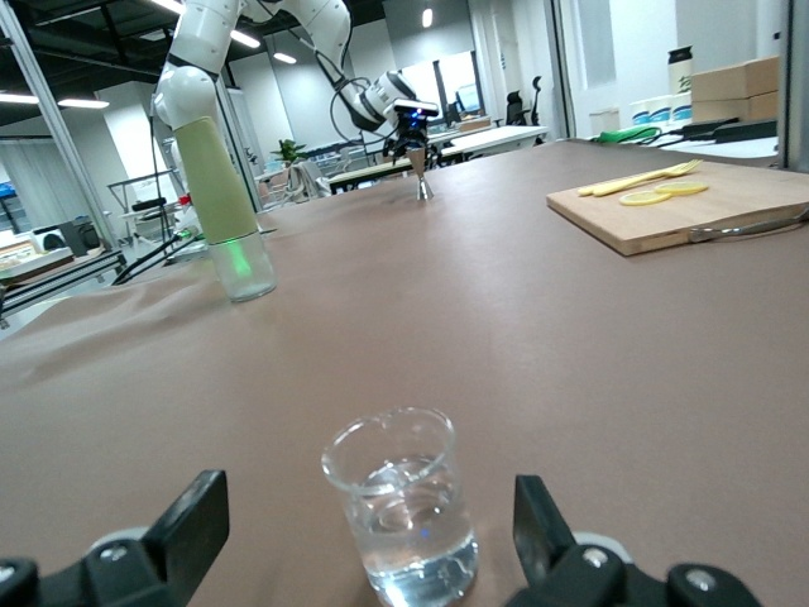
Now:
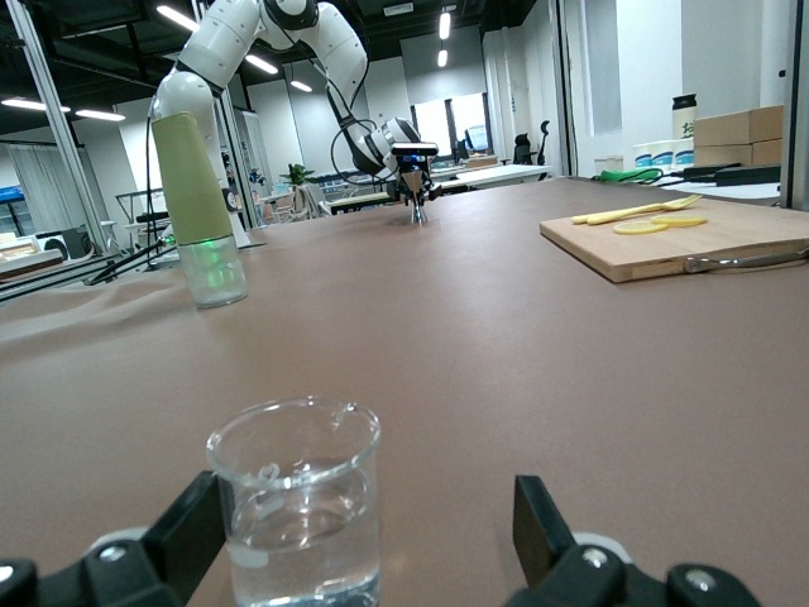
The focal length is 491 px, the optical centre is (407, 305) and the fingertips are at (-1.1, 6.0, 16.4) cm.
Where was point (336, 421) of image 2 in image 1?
[418, 425]
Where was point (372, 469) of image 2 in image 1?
[453, 462]
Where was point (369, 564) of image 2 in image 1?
[462, 535]
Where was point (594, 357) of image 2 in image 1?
[615, 330]
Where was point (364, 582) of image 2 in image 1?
[460, 548]
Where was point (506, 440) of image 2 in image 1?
[549, 411]
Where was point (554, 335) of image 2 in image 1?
[576, 311]
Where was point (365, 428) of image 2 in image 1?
[442, 427]
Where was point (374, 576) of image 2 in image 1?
[467, 543]
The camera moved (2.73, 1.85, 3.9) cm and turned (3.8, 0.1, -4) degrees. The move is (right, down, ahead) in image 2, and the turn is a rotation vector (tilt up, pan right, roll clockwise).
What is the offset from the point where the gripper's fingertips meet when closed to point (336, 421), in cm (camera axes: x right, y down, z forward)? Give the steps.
In image 1: (418, 425)
Lens distortion: small
Corrected for the turn = (418, 425) rotated by (-3.8, -0.1, 4) degrees = (408, 461)
Disparity in x = 408 − 336 = 72 px
Pixels from centre = 408 − 407 = 1 px
Depth = (focal length × move right − pixels from centre × move ahead) ÷ disparity = (491 × 2.73 − 1 × 3.9) ÷ 72 = (1340.43 − 3.9) ÷ 72 = 1336.53 ÷ 72 = 18.6 cm
Right of the camera = (x − centre x) × depth ÷ focal length = (336 − 407) × 18.6 ÷ 491 = -2.7 cm
Down from the camera = (y − centre y) × depth ÷ focal length = (421 − 305) × 18.6 ÷ 491 = 4.4 cm
From the fingertips = (right, down, depth) − fingertips = (-2.7, 4.4, 18.6) − (-1.1, 6.0, 16.4) = (-1.6, -1.6, 2.2) cm
Between the fingers? no
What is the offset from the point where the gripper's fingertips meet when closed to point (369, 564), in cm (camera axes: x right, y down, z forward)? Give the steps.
In image 1: (462, 535)
Lens distortion: small
Corrected for the turn = (462, 535) rotated by (-3.8, -0.1, 4) degrees = (445, 579)
Disparity in x = 445 − 369 = 76 px
Pixels from centre = 445 − 407 = 38 px
Depth = (focal length × move right − pixels from centre × move ahead) ÷ disparity = (491 × 2.73 − 38 × 3.9) ÷ 76 = (1340.43 − 148.2) ÷ 76 = 1192.23 ÷ 76 = 15.7 cm
Right of the camera = (x − centre x) × depth ÷ focal length = (369 − 407) × 15.7 ÷ 491 = -1.2 cm
Down from the camera = (y − centre y) × depth ÷ focal length = (564 − 305) × 15.7 ÷ 491 = 8.3 cm
From the fingertips = (right, down, depth) − fingertips = (-1.2, 8.3, 15.7) − (-1.1, 6.0, 16.4) = (-0.1, 2.3, -0.7) cm
Between the fingers? no
